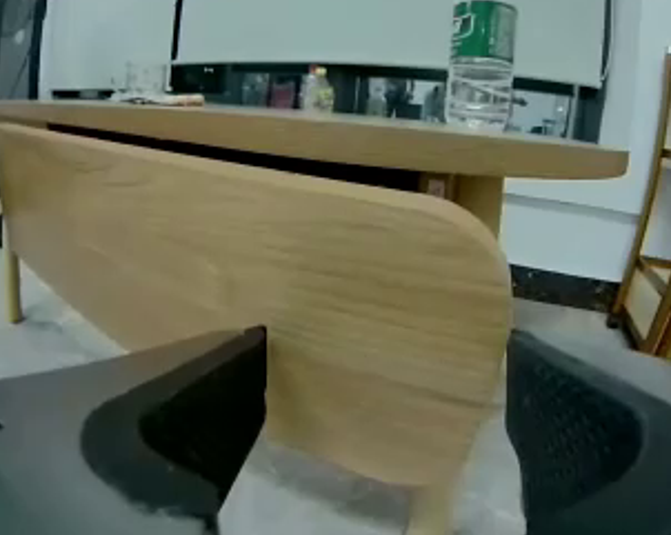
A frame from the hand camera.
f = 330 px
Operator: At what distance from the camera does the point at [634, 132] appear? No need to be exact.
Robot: Approx. 0.56m
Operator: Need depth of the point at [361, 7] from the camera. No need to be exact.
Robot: Approx. 0.90m
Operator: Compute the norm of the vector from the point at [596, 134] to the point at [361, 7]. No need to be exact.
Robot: Approx. 0.88m
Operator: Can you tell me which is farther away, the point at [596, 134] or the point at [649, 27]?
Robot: The point at [596, 134]
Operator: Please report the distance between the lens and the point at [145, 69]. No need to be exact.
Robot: Approx. 0.60m
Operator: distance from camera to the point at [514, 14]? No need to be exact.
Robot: Approx. 0.22m
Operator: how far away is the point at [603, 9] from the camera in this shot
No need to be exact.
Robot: Approx. 0.59m
